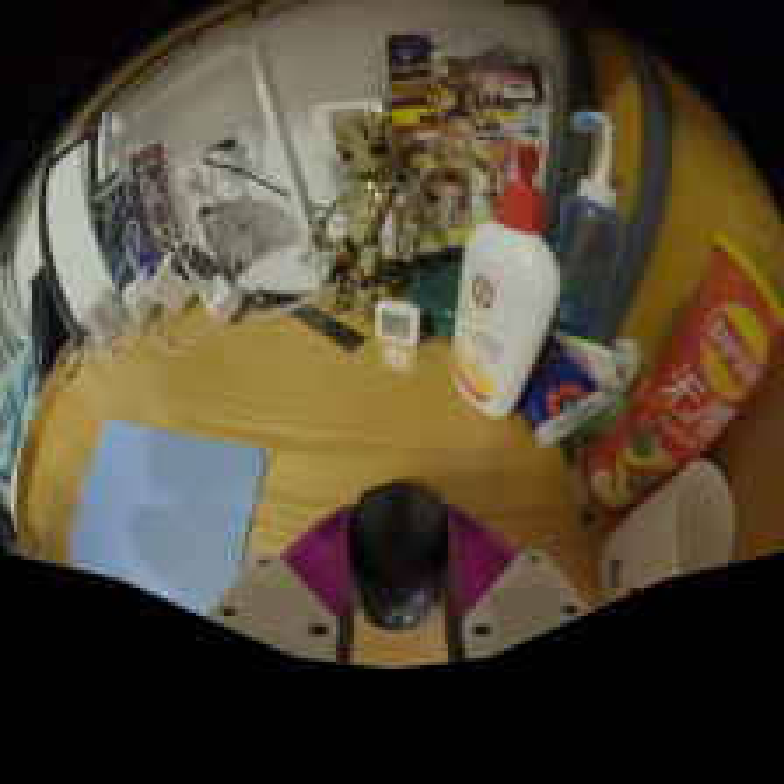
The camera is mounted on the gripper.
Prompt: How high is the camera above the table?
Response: 208 mm

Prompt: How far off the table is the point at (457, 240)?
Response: 49 mm

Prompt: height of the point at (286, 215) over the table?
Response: 72 mm

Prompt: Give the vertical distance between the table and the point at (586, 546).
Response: 0 mm

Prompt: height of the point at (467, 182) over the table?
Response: 133 mm

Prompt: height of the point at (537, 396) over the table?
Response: 22 mm

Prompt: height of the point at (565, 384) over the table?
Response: 28 mm

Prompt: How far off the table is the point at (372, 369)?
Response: 0 mm

